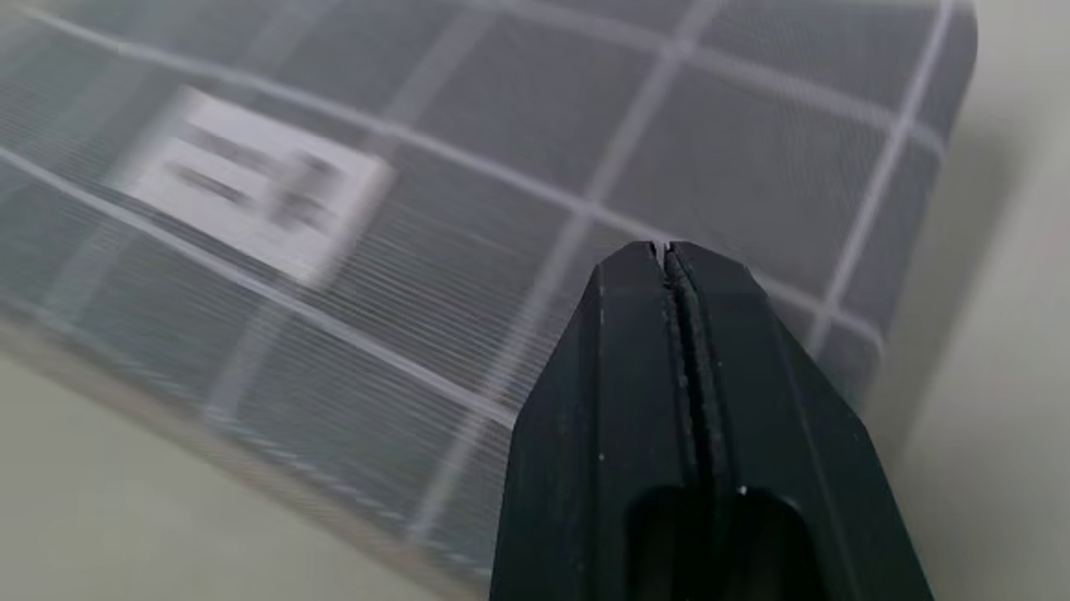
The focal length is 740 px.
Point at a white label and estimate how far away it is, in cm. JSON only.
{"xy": [269, 188], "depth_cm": 13.2}
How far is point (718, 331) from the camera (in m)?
0.071
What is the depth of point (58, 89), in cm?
15.8
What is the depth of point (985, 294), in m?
0.136
